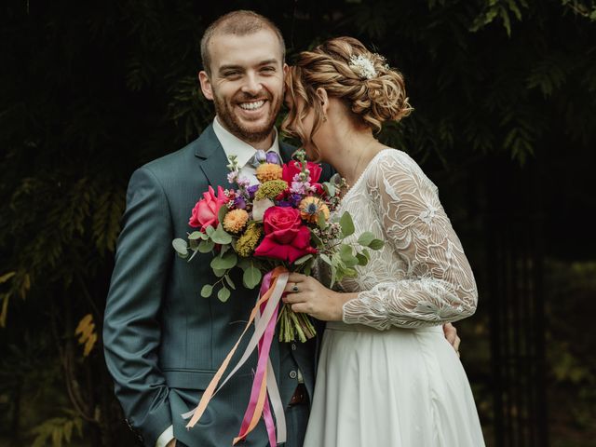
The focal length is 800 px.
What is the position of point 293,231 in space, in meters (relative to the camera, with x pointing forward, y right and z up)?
(2.31, -0.01, -0.02)

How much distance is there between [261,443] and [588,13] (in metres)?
2.26

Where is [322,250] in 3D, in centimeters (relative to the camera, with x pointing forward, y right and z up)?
(247, 8, -8)

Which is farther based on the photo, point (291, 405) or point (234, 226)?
point (291, 405)

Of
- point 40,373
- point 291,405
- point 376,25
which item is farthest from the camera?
point 40,373

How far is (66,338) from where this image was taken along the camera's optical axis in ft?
14.0

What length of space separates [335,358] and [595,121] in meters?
1.87

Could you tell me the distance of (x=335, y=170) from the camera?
3184 millimetres

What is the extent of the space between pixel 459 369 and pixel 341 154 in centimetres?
90

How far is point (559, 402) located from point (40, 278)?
5.90 meters

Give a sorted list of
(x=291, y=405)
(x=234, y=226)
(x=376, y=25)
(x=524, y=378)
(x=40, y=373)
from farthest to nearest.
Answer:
1. (x=524, y=378)
2. (x=40, y=373)
3. (x=376, y=25)
4. (x=291, y=405)
5. (x=234, y=226)

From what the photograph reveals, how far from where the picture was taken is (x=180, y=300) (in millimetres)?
2697

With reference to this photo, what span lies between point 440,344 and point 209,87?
1.26m

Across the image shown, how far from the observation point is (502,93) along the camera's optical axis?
3.55 metres

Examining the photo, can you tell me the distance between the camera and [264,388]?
2590mm

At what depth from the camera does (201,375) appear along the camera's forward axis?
8.70 feet

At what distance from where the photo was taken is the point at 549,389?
8359 millimetres

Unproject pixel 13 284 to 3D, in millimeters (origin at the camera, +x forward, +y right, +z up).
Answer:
(3812, -1364, -292)

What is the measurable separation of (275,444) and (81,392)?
6.69ft

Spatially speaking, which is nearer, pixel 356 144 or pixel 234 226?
pixel 234 226

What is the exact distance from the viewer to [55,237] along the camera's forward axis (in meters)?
3.68

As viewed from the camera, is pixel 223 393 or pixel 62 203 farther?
pixel 62 203

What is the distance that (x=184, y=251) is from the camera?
246 centimetres
